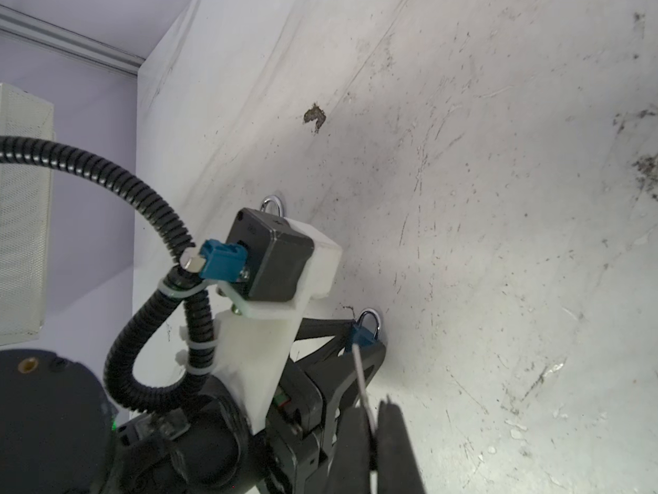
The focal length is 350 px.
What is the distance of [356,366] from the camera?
0.676 ft

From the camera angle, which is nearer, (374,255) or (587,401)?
(587,401)

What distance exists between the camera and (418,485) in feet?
0.23

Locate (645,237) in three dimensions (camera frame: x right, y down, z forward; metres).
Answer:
(0.145, -0.004, 0.146)

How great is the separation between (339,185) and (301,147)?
68mm

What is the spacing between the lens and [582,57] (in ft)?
0.54

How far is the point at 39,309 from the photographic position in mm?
554

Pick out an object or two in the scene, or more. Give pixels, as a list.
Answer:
- key (363, 386)

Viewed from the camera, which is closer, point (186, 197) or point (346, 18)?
point (346, 18)

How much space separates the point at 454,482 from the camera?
217 millimetres

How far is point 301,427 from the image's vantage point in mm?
185

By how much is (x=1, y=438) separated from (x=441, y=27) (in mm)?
275

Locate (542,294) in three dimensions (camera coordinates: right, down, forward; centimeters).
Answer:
(11.5, 2.4, 17.9)

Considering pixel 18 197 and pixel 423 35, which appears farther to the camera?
pixel 18 197

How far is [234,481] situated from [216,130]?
1.284ft

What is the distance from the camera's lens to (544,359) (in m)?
0.18

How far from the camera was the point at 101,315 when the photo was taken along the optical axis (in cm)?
70.7
